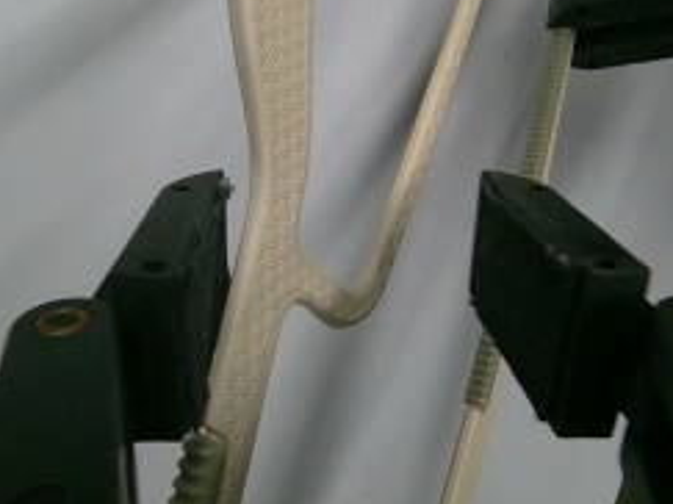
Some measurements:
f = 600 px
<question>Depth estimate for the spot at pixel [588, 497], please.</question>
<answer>0.221 meters.</answer>
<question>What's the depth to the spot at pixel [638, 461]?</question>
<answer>0.075 meters.</answer>
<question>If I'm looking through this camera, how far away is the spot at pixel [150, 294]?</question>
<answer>0.076 meters.</answer>
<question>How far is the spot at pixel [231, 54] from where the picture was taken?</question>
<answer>0.219 meters.</answer>
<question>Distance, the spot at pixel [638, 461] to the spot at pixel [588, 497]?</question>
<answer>0.168 meters.</answer>
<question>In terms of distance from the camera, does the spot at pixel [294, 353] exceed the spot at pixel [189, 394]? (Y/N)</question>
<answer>Y.</answer>
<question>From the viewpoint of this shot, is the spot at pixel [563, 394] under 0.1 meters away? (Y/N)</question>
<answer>Y.</answer>
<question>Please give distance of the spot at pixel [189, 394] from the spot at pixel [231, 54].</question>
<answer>0.167 meters.</answer>
